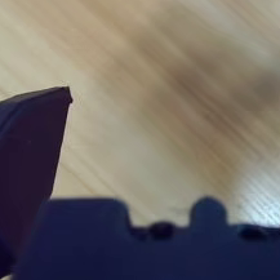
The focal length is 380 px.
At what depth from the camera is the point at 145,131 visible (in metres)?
0.24

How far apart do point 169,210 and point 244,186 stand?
0.05 m

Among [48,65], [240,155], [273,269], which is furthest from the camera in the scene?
[48,65]

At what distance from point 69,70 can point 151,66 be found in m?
0.05

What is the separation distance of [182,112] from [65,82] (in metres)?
0.08

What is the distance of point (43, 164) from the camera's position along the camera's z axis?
0.11 m

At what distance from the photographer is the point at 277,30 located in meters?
0.22

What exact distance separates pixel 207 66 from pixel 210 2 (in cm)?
4.1

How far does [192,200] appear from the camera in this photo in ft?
0.77

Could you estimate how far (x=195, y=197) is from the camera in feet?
0.77

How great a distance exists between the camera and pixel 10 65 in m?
0.26

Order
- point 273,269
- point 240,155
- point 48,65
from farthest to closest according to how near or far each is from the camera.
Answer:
point 48,65, point 240,155, point 273,269

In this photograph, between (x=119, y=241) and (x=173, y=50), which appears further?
(x=173, y=50)

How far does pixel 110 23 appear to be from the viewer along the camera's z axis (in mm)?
245

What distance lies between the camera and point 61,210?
61 millimetres

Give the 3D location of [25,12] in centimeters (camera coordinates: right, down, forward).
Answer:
(-7.3, -8.2, 25.6)

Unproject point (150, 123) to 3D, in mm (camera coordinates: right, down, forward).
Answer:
(7, -10, 239)

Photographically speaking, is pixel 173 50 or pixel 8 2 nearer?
pixel 173 50

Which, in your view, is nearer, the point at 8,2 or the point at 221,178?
the point at 221,178

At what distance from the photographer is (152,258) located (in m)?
0.05

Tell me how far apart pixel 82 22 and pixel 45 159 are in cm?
16.0

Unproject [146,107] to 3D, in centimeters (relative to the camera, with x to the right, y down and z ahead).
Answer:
(0.4, -2.0, 24.0)

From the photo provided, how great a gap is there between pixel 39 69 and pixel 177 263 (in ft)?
0.73
